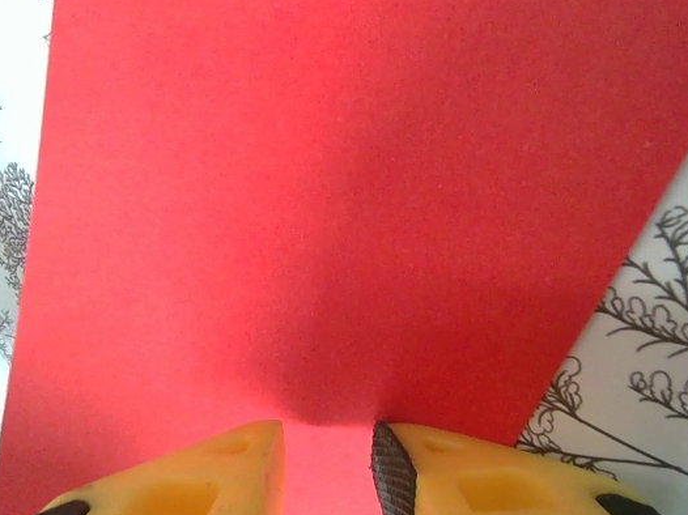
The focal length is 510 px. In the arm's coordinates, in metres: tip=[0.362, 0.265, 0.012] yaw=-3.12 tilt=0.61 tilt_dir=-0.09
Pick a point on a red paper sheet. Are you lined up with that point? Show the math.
Red paper sheet: pixel (355, 170)
Where the gripper would land if lowered vertically: (342, 438)
Error right in the picture ~ 0.002 m
Error up in the picture ~ 0.050 m
Picture right, in the arm's axes = (cos(yaw), sin(yaw)) = (cos(-3.12), sin(-3.12)) = (-1.000, -0.022)
Picture up, in the arm's axes = (-sin(yaw), cos(yaw)) = (0.022, -1.000)
Move = error right * picture right + error up * picture up = 0.002 * (-1.000, -0.022) + 0.050 * (0.022, -1.000) = (-0.001, -0.050) m
Target = tip + move = (0.362, 0.265) + (-0.001, -0.050) = (0.361, 0.215) m
Distance to move = sqrt((-0.001)**2 + (-0.050)**2) = 0.050 m
Lined up (within 0.02 m)? 0.050 >= 0.02, so no
